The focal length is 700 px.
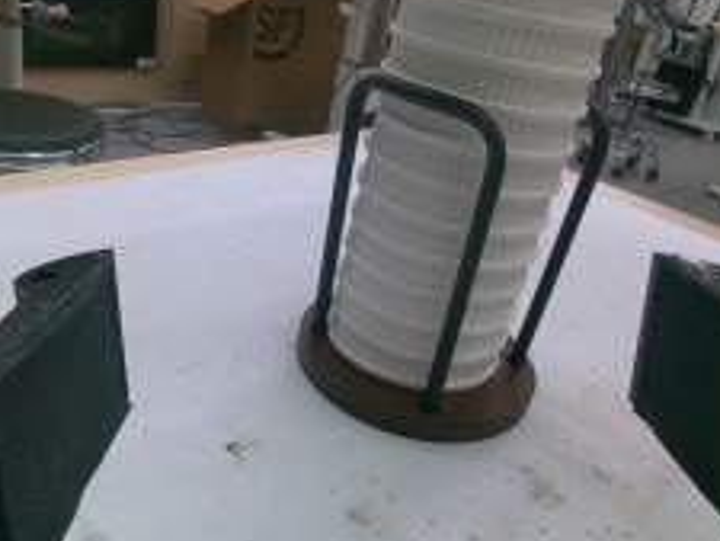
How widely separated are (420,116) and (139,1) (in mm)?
2732

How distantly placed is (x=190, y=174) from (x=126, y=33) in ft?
8.089

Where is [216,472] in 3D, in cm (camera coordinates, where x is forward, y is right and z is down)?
(23.5, -5.0, 6.9)

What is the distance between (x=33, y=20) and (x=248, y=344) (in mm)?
2518

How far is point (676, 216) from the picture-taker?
0.635 m

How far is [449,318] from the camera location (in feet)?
0.836

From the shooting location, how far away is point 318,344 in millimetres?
300

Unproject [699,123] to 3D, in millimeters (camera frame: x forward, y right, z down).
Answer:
(4484, 2112, -919)

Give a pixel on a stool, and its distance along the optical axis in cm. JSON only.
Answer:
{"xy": [4, 129], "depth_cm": 109.1}

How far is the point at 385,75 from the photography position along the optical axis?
0.249 m

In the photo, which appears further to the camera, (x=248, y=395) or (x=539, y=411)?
(x=539, y=411)

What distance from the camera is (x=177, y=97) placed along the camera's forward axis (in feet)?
9.595

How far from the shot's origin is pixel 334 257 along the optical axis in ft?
0.964

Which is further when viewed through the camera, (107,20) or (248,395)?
(107,20)

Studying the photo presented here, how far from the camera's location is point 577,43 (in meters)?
0.232

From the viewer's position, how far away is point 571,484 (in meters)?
0.269

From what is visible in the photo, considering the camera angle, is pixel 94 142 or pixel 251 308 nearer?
pixel 251 308

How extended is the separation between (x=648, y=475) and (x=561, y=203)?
1.124 feet
